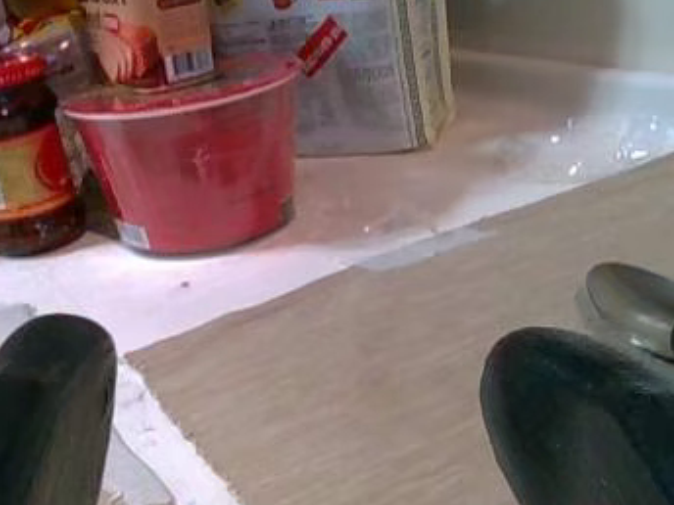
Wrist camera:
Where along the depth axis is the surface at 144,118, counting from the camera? About 38.5cm.
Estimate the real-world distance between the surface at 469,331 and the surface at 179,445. Best guess: 12.5cm.
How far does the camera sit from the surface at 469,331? 32.3cm, roughly.
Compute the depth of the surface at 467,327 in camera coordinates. Approximately 32.6cm.
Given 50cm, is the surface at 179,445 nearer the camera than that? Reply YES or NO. YES
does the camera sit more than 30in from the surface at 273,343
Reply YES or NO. NO
